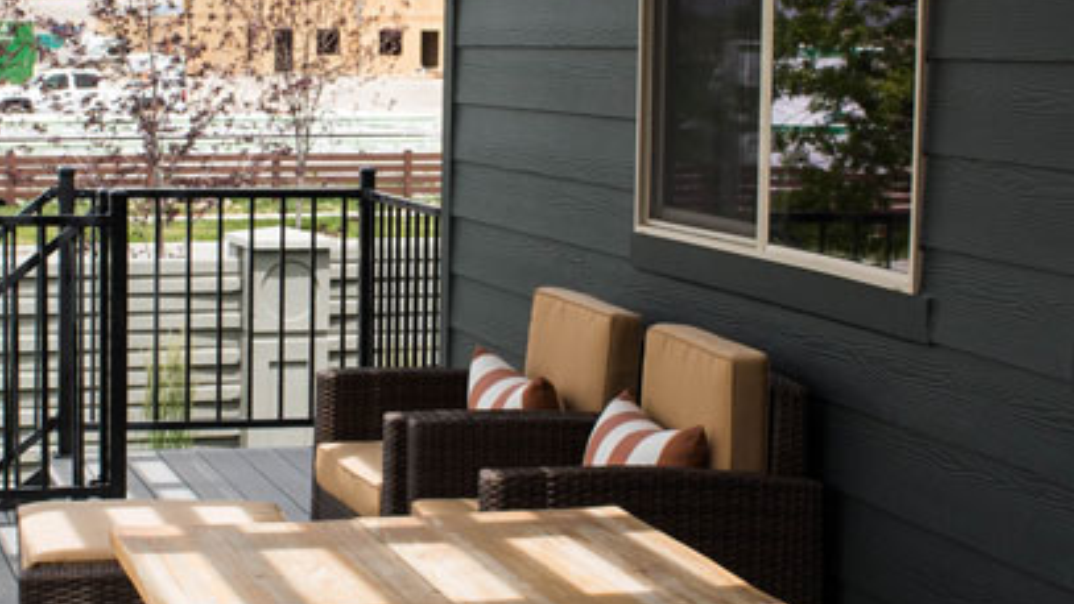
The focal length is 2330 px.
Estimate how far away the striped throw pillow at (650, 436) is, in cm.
481.2
